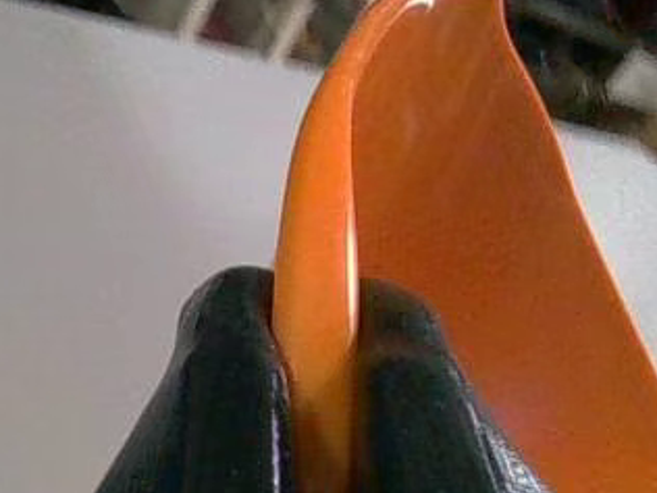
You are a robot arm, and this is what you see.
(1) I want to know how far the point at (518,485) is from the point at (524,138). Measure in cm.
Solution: 12.9
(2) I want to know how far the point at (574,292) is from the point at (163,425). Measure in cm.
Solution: 16.8
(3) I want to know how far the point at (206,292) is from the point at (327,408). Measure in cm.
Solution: 1.9
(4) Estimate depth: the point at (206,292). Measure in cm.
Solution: 8.5
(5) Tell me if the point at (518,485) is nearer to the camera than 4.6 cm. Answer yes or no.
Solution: no
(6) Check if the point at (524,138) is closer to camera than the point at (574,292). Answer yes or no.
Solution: yes
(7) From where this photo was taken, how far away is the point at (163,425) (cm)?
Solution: 6.7
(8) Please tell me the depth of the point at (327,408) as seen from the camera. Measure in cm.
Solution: 7.4
